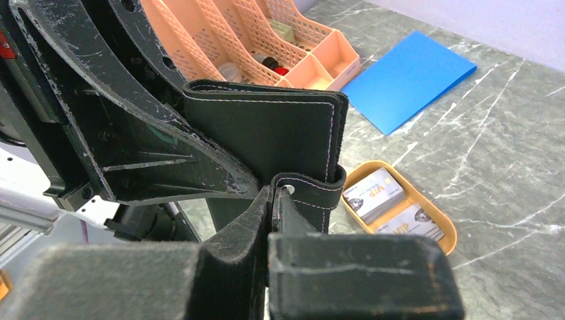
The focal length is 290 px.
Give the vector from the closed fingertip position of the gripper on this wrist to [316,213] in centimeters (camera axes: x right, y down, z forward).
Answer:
(2.1, 1.0, 0.3)

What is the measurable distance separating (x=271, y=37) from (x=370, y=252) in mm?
719

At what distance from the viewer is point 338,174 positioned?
148 millimetres

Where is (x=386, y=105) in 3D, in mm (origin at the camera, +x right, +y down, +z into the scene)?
(202, -109, 593)

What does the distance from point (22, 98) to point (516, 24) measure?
717mm

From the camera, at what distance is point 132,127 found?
144mm

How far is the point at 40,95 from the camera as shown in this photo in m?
0.118

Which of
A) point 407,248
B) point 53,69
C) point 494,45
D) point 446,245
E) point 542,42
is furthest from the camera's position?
point 494,45

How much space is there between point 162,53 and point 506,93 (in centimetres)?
61.6

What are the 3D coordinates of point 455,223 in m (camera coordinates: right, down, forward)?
(0.267, 0.103, 0.456)

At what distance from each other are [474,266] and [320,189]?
408 mm

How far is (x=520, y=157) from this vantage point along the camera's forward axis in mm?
474

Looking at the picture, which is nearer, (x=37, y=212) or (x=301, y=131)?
(x=301, y=131)

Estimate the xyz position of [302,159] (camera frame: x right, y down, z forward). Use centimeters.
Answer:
(0.7, 0.0, 13.8)

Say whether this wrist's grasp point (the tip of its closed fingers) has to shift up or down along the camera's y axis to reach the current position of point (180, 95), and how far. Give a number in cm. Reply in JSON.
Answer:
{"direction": "up", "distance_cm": 5.1}

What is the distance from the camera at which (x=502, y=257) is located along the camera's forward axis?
0.417 m

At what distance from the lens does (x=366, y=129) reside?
1.927ft

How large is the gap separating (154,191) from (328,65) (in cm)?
58.8

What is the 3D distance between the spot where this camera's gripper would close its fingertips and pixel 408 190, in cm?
39.2

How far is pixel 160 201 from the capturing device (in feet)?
0.516

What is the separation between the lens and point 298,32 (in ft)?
2.393

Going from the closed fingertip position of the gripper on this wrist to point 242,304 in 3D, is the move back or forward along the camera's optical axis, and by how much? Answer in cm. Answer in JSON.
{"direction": "back", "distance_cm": 9.2}

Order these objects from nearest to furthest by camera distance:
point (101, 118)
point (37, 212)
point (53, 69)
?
point (53, 69) → point (101, 118) → point (37, 212)

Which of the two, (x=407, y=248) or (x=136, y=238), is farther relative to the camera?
(x=136, y=238)

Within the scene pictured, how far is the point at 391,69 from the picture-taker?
628mm

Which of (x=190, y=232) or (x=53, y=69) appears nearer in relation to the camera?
(x=53, y=69)

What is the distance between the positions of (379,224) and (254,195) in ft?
1.268
